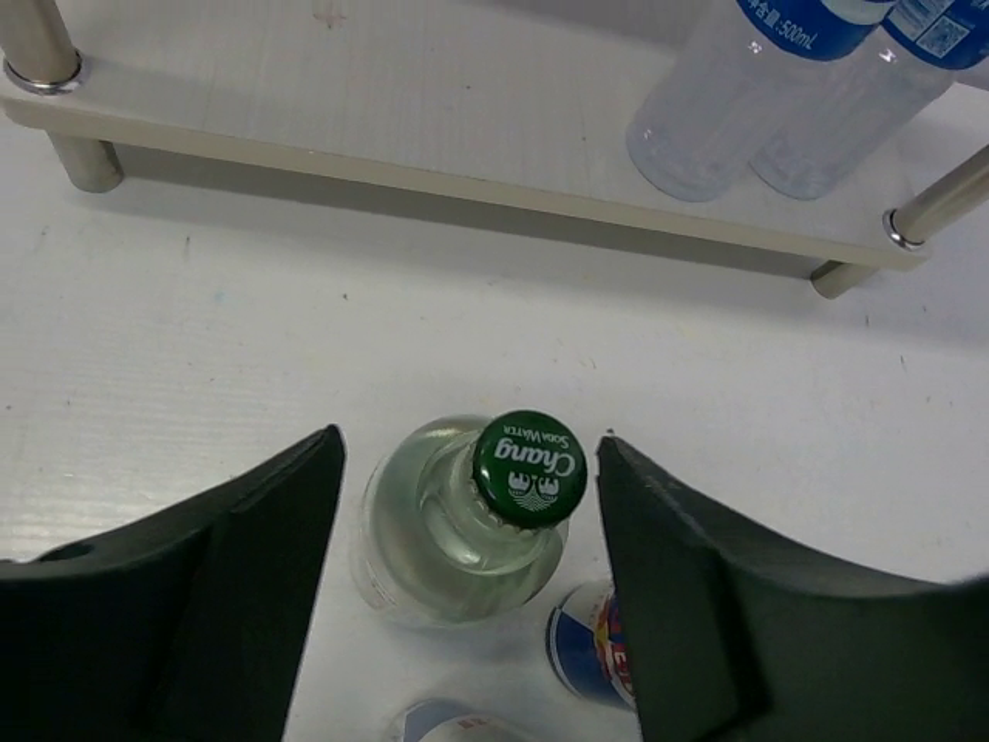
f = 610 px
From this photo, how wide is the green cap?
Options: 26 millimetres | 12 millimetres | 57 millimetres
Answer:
26 millimetres
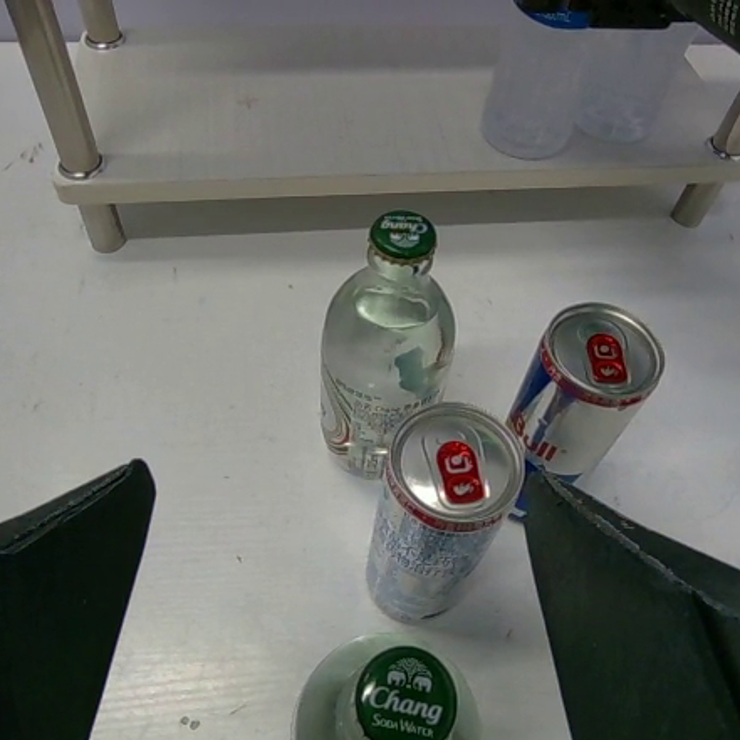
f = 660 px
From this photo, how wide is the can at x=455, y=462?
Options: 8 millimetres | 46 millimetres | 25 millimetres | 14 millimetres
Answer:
46 millimetres
